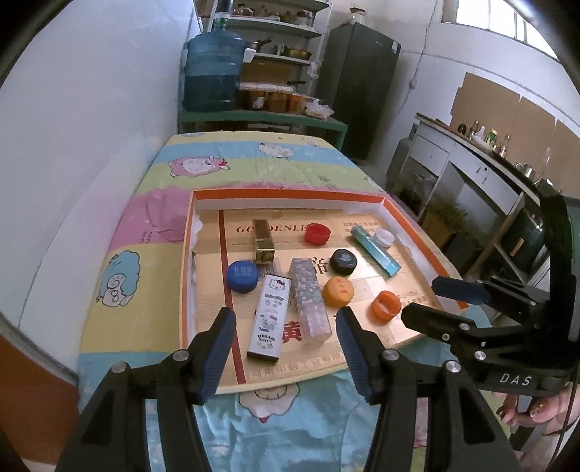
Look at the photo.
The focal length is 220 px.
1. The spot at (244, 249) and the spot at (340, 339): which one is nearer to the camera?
spot at (340, 339)
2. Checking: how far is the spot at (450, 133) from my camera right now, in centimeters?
87.7
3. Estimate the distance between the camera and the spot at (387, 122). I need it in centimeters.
188.3
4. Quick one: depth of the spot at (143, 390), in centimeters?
6.0
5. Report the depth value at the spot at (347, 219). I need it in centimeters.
32.4
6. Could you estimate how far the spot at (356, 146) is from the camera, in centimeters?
205.9
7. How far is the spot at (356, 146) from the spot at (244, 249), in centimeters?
227.9
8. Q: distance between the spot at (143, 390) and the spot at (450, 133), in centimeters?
148.3
